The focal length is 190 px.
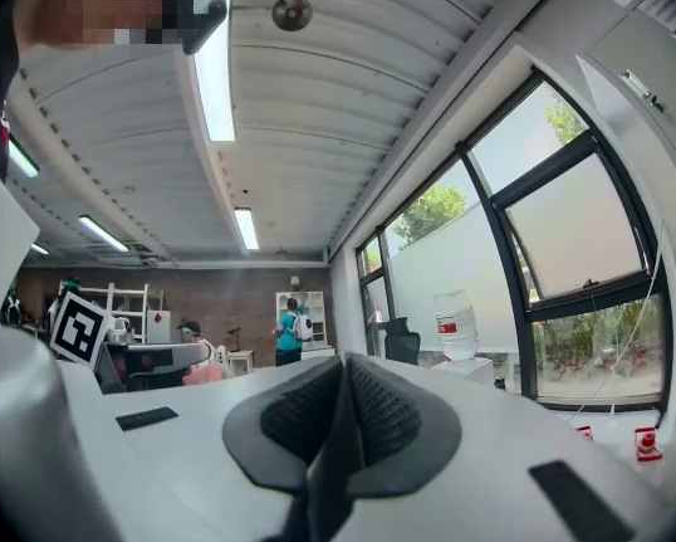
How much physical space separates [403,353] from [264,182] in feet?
8.72

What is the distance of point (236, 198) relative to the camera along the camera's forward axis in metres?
2.53

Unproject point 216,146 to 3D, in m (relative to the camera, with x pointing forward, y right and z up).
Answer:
(1.636, -1.330, 1.329)

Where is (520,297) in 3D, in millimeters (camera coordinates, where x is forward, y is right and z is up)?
(1034, 1302, -206)

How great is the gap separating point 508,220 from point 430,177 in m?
1.09

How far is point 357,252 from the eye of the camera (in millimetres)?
4106

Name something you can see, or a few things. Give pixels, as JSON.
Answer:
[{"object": "cloth", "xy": [328, 472]}]

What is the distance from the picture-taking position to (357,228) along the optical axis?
3.30 meters

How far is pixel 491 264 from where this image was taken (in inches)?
54.38

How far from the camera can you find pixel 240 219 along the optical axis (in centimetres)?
242.9

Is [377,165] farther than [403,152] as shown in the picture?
Yes

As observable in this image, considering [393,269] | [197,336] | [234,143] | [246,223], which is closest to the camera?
[234,143]

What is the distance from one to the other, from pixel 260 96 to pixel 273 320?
421.2cm

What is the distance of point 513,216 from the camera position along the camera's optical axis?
3.797 feet

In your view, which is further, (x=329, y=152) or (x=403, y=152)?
(x=329, y=152)

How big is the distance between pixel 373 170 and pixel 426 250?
125.8cm

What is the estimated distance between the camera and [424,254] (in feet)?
7.27

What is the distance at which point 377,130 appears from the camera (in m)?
1.70
